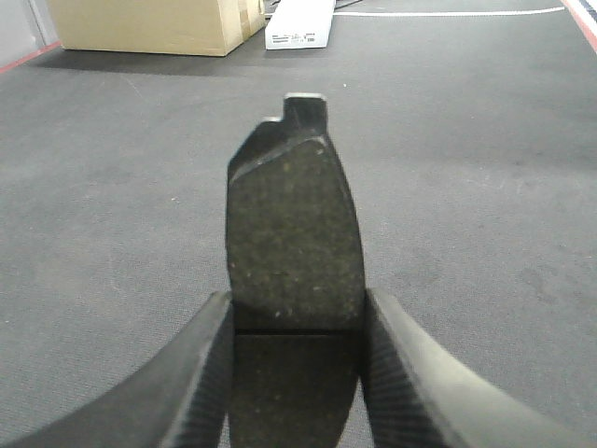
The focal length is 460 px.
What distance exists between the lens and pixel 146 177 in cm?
64.9

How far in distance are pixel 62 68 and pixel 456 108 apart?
886mm

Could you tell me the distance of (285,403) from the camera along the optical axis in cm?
12.2

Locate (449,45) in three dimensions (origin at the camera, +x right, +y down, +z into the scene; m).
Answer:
(0.327, -0.359, 1.005)

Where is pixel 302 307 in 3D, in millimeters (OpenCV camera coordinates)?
(1, 25, 117)

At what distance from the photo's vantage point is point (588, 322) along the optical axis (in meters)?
0.398

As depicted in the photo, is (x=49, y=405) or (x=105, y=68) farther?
(x=105, y=68)

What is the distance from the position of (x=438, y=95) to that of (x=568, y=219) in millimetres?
365

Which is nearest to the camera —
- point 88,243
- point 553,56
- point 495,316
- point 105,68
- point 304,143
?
point 304,143

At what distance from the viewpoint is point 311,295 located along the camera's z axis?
11.7cm

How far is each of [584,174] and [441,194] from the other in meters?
0.183

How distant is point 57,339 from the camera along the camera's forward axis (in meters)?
0.429

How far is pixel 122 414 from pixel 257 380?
5.4 centimetres

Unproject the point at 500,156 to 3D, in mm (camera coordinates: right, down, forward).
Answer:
(273, -73, 626)

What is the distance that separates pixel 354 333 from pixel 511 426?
0.179 feet

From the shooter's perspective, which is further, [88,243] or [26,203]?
[26,203]

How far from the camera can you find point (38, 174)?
0.683m

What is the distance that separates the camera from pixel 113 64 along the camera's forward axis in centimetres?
107.2

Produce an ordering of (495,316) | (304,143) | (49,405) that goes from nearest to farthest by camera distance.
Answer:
1. (304,143)
2. (49,405)
3. (495,316)

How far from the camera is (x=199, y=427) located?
80 mm

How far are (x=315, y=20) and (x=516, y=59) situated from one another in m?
0.445

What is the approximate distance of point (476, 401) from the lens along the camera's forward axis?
0.241 ft

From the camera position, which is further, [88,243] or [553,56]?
[553,56]
